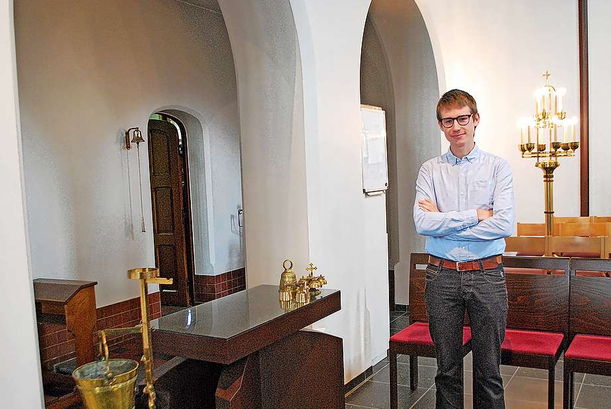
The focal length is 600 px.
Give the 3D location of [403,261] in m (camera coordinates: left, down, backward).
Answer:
(-1.06, 0.62, -6.48)

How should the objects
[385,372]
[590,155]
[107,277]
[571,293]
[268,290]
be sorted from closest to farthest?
[268,290] < [571,293] < [385,372] < [107,277] < [590,155]

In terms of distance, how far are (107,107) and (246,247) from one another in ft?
8.36

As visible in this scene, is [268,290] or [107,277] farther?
[107,277]

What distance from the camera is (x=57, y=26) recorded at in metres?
5.22

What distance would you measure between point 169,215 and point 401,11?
146 inches

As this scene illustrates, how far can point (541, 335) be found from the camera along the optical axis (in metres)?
3.46

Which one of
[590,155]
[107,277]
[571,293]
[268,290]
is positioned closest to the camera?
[268,290]

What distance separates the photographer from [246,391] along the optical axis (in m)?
1.96

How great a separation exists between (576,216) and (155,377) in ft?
22.8

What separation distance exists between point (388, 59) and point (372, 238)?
244cm

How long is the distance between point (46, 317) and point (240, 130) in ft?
6.06

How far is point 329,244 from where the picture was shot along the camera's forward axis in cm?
382

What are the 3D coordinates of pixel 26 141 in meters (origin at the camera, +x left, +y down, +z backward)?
(2.28, -0.51, -4.93)

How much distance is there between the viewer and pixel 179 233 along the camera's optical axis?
24.2 ft

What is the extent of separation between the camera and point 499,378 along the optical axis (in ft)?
9.53

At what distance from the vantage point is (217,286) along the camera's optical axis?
739cm

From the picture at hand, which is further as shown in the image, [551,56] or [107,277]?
[551,56]

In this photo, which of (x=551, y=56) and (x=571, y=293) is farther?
(x=551, y=56)

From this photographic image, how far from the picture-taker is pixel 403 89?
6.22 meters

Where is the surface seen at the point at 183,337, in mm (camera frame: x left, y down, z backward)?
(389, 422, -1913)

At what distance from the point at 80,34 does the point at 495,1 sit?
4.80 meters

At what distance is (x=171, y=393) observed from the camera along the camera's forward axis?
1952 mm
